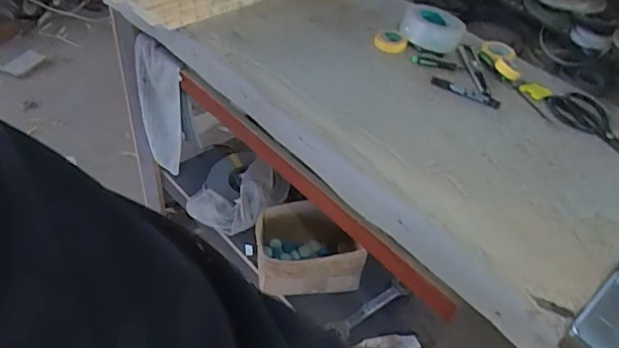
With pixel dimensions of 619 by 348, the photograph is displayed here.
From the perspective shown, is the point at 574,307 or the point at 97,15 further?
the point at 97,15

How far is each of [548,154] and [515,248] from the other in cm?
20.0

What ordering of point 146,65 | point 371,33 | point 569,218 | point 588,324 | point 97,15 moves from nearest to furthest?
point 588,324 → point 569,218 → point 371,33 → point 146,65 → point 97,15

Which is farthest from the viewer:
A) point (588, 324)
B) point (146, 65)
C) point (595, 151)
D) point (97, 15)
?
point (97, 15)

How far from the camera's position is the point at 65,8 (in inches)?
82.72

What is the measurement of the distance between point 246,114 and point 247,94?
0.054 m

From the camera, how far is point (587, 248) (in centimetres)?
66.4

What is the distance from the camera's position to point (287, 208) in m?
1.256

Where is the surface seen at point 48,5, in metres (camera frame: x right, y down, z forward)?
(-1.166, -0.754, 2.171)

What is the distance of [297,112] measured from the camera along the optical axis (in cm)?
85.0

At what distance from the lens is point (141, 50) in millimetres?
1145

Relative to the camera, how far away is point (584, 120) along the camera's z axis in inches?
34.55

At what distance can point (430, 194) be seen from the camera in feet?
2.377

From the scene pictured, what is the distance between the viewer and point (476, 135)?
0.804 metres

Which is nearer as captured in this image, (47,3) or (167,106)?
(167,106)

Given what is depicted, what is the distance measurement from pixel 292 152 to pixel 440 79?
1.004ft

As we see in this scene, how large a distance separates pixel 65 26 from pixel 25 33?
0.798 feet

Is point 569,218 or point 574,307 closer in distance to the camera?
point 574,307

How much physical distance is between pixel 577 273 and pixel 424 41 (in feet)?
1.681

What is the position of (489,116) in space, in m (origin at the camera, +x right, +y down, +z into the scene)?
(0.310, -0.098, 0.836)

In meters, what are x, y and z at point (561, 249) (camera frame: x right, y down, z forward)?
(0.340, 0.102, 0.656)

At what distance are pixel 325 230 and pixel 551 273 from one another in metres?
0.730

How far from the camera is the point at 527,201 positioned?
2.350 feet
